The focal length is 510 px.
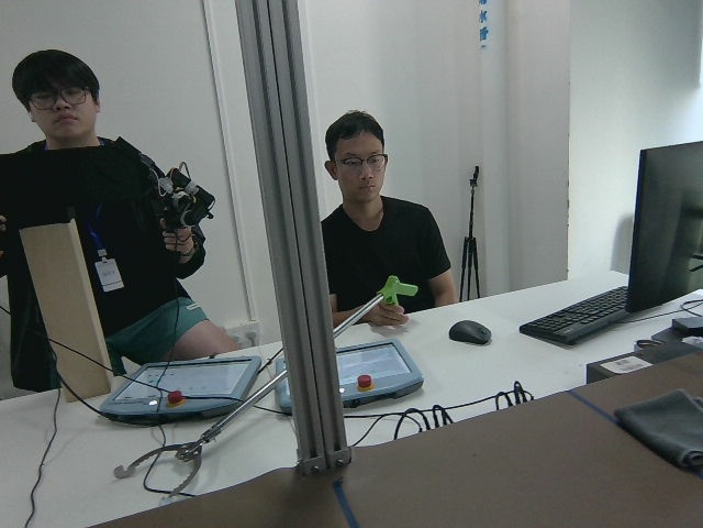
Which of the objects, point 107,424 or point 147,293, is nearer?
point 107,424

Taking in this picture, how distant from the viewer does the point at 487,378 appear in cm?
107.7

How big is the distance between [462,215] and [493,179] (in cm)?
32.4

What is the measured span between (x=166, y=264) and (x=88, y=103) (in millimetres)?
480

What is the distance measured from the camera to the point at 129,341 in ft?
4.83

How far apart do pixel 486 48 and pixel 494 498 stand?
7.765ft

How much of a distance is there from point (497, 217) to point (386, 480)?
2.28 metres

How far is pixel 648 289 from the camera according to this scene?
39.53 inches

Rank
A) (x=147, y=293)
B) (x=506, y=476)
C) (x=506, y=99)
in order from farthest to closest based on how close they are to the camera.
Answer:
(x=506, y=99) → (x=147, y=293) → (x=506, y=476)

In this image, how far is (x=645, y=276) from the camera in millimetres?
986

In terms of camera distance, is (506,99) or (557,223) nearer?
(557,223)

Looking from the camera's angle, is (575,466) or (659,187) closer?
(575,466)

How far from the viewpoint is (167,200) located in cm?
120.3

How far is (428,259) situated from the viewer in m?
1.67

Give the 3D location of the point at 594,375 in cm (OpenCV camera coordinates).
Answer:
(44.0, 19.7, 92.6)

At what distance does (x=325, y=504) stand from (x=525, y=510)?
227 mm

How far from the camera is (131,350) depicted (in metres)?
1.48

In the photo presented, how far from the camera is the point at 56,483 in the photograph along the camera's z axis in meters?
0.87

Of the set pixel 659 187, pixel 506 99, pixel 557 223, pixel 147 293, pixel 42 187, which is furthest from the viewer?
pixel 506 99

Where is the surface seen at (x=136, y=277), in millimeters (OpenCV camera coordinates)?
(-618, 31, 1466)

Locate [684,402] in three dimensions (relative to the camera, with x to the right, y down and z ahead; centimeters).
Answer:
(45.9, 18.6, 70.2)

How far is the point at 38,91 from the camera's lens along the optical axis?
1314 mm

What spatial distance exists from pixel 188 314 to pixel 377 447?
0.99 metres
